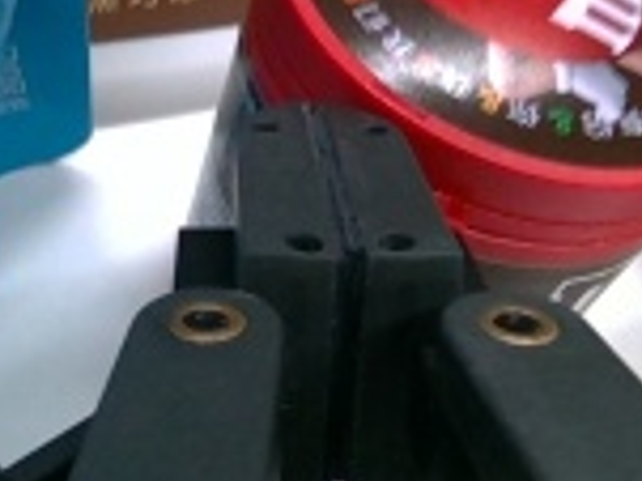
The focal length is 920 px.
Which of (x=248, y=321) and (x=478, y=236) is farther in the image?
(x=478, y=236)

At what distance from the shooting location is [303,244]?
0.077m

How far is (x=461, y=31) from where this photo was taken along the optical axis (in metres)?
0.096

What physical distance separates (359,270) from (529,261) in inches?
1.15

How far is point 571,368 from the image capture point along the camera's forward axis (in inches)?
2.70

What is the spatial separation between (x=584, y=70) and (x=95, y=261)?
98mm

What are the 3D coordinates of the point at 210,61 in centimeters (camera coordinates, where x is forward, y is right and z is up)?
(20.1, -2.5, 4.0)

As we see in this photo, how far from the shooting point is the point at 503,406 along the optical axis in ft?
0.212

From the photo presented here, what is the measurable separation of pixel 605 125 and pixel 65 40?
85mm

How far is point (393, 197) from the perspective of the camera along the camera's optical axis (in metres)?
0.081

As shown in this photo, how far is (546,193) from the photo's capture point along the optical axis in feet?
0.295

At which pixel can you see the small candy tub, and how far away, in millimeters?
(503, 23), 98 millimeters

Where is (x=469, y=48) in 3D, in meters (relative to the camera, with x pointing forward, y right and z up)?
(0.095, 0.015, 0.020)

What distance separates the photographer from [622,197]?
0.092 meters

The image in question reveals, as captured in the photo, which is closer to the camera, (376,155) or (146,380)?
(146,380)

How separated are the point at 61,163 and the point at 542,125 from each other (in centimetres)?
11.0

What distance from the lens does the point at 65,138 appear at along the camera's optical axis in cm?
16.5
